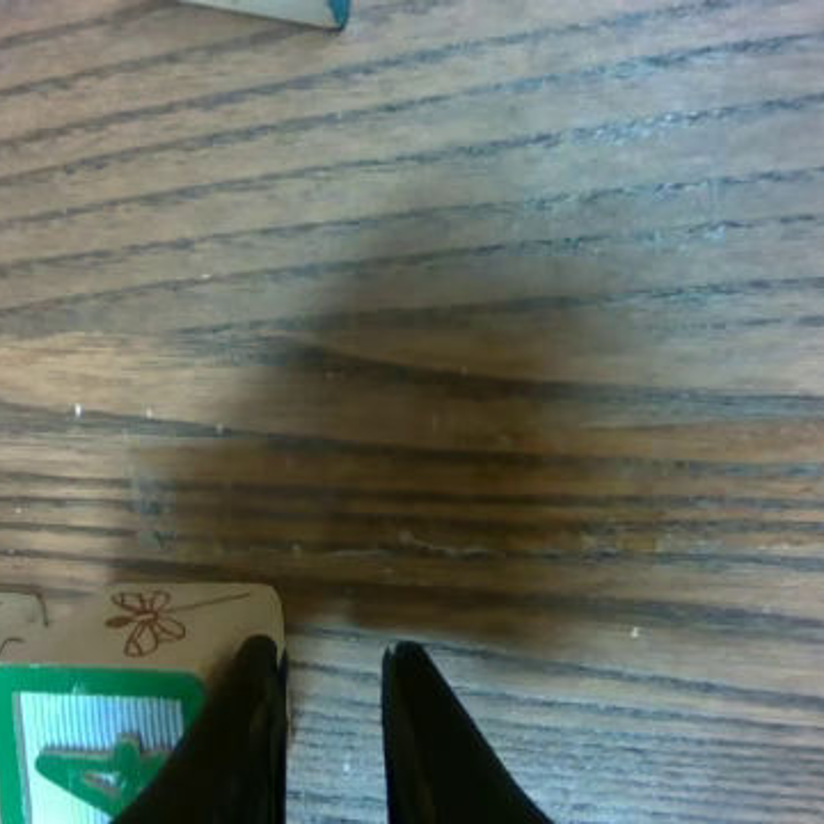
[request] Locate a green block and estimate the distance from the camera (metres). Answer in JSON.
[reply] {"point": [97, 733], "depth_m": 0.084}
